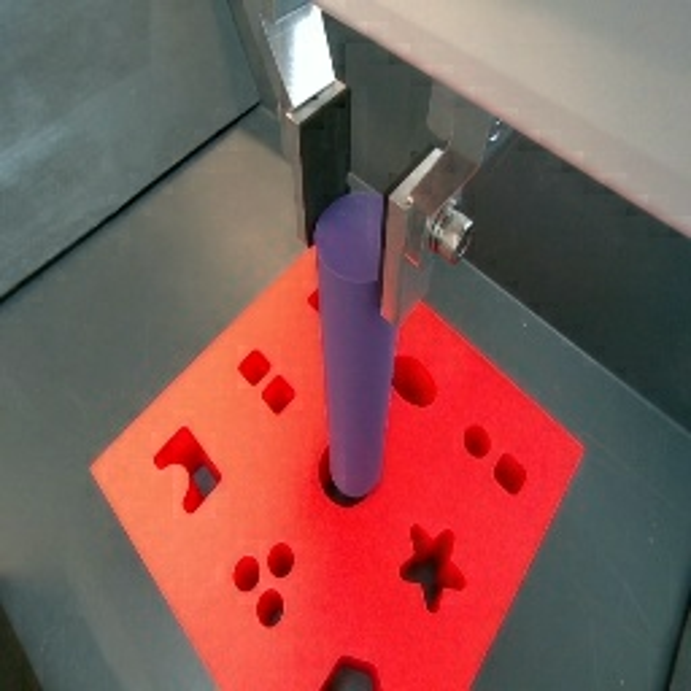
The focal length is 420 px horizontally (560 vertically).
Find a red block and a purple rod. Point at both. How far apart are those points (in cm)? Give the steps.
Red block: pixel (219, 487), depth ≈ 26.5 cm
Purple rod: pixel (357, 344), depth ≈ 15.7 cm
Difference across the image ≈ 10.6 cm
Depth difference = 26.5 − 15.7 = 10.8 cm
Total distance = √(difference across the image² + depth difference²) = √(10.6² + 10.8²) = 15.1 cm
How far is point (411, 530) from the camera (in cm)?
26.0
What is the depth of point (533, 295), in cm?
37.9
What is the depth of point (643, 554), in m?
0.30
